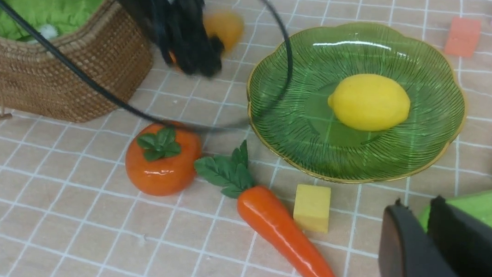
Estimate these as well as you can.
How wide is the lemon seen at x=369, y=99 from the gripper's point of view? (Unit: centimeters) 6.3
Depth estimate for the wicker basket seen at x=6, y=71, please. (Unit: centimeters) 49.8
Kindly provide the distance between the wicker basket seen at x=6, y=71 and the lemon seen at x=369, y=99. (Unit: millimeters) 421
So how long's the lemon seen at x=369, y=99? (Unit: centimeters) 9.1
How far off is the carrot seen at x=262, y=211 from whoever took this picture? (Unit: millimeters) 414
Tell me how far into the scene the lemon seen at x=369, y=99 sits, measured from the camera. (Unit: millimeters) 452
